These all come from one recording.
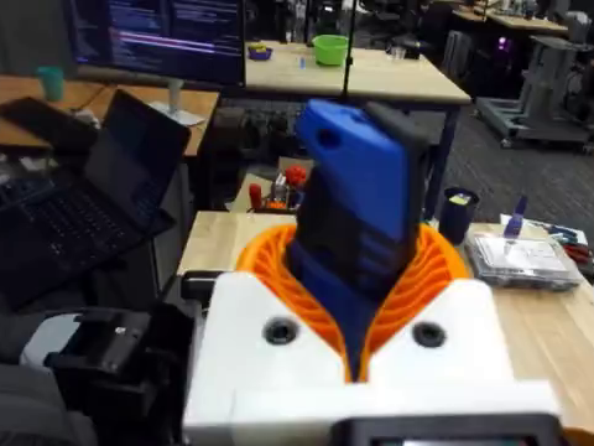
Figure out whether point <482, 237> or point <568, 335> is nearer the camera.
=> Point <568, 335>.
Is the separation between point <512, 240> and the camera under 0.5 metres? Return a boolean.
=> False
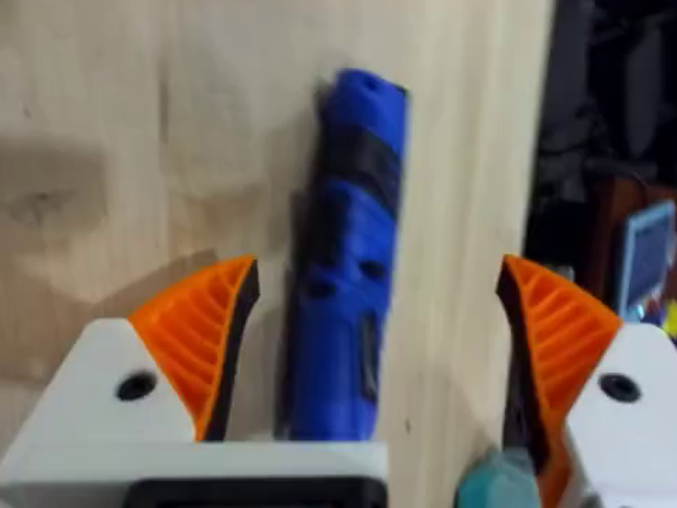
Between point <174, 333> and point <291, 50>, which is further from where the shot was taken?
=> Point <291, 50>.
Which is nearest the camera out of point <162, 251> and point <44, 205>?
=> Point <44, 205>.
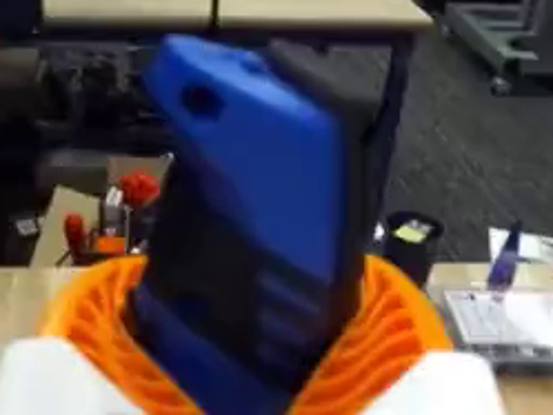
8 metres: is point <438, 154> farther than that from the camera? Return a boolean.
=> False
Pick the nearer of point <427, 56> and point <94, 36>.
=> Point <94, 36>.
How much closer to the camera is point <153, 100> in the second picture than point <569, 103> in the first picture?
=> 4.331 metres.
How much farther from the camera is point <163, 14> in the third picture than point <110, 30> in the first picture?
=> 0.775 metres.
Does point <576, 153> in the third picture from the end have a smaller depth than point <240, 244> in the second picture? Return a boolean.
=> False
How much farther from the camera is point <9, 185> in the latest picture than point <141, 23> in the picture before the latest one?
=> 2.528 metres.
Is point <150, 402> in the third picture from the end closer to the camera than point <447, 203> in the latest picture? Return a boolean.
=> True
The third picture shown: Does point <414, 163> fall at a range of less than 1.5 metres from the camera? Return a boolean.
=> False
